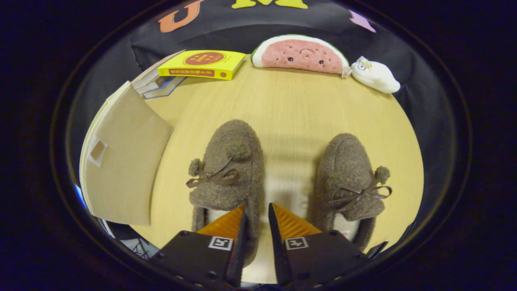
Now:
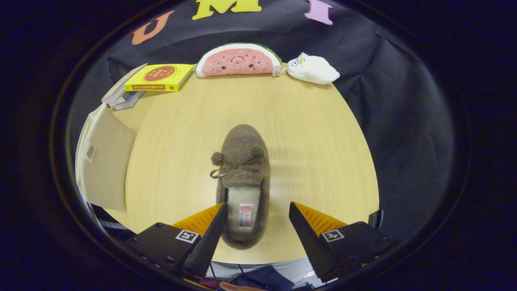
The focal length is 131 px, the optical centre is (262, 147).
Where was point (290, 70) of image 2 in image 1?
[358, 73]
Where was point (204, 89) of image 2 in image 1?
[268, 81]
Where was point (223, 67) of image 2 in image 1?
[289, 58]
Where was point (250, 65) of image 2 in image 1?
[320, 61]
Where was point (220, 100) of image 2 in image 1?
[296, 96]
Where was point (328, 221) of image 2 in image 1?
on the gripper
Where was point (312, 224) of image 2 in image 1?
on the gripper
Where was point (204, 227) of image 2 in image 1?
on the gripper
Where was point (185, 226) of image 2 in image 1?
on the gripper
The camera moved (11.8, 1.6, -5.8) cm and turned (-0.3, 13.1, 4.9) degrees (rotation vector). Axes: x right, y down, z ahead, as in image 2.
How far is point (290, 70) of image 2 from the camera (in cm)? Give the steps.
Same point in image 1: (358, 73)
Lens distortion: too large to triangulate
Estimated depth: about 39.2 cm
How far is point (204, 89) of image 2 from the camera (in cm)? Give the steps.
Same point in image 1: (268, 81)
Lens distortion: too large to triangulate
Estimated depth: about 34.5 cm
